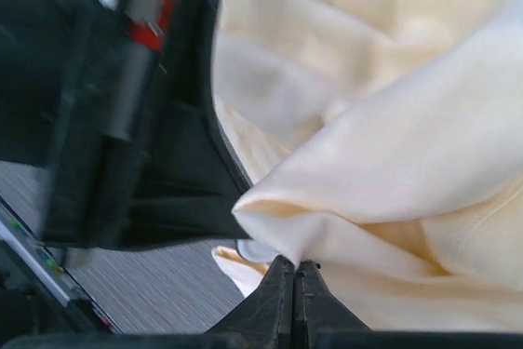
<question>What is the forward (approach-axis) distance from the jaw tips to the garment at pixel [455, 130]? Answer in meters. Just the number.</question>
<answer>0.046</answer>
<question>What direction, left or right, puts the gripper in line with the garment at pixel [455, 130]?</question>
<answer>right</answer>
